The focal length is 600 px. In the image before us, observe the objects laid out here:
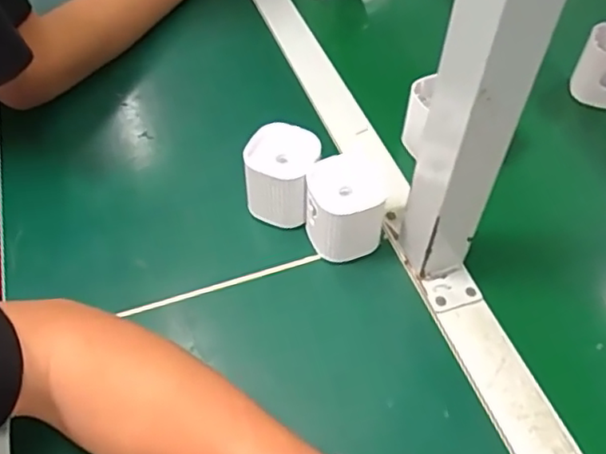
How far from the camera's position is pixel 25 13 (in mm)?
512

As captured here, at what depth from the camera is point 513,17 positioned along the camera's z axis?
28.4cm

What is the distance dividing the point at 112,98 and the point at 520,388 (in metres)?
0.454

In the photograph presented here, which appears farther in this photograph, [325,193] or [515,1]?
[325,193]

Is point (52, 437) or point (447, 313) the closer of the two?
point (52, 437)

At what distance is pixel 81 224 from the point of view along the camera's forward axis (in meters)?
0.499

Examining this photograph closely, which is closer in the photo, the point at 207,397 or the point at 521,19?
the point at 521,19

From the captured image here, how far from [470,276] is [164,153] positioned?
29.3cm

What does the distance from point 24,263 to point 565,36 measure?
30.53 inches

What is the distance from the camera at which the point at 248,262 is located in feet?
1.550

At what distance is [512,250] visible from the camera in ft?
1.673

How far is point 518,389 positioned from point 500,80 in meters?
0.216

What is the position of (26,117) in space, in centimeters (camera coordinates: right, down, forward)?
(-27.3, -10.8, 57.5)

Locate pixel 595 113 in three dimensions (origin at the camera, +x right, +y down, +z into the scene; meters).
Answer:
(0.290, -0.115, 0.604)

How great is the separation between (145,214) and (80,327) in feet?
0.525

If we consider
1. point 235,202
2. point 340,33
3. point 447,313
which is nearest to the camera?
point 447,313

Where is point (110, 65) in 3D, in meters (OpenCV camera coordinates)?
(-0.209, -0.175, 0.632)

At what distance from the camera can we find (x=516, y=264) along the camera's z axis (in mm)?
514

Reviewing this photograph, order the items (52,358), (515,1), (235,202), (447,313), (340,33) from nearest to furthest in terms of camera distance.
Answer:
(515,1), (52,358), (447,313), (235,202), (340,33)

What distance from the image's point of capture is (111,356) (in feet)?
1.153

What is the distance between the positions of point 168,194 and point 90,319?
17.3cm

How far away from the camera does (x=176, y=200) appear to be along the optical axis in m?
0.512

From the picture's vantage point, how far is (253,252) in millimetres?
479
